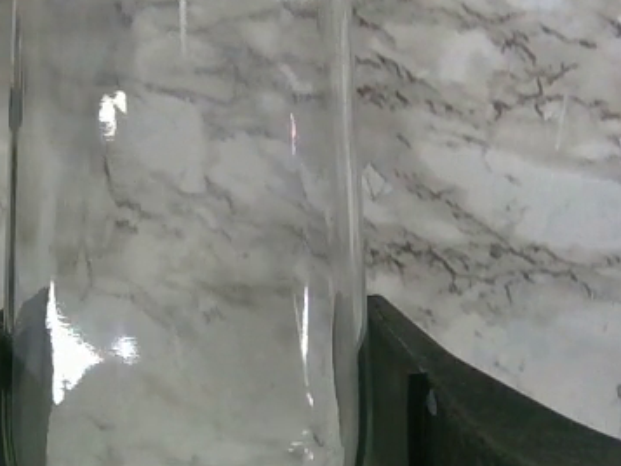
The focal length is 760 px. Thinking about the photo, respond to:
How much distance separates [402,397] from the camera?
0.10m

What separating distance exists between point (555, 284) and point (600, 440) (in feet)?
0.52

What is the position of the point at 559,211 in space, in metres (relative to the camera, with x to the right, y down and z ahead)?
(0.074, -0.007, 0.234)

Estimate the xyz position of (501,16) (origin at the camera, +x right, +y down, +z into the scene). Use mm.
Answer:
(55, -63, 225)

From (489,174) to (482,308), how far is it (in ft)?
0.14

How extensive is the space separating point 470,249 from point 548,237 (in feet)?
0.08

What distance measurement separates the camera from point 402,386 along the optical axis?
98 millimetres

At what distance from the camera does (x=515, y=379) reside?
24.3 centimetres

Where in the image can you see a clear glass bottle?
[185,141]

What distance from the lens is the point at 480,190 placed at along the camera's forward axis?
0.769 ft

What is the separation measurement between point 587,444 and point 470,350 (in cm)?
16.6

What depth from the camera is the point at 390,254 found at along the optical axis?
24.0 cm

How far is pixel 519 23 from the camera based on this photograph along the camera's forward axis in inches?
8.87

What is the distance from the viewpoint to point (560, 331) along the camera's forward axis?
0.24 meters

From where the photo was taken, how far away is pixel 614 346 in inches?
9.42
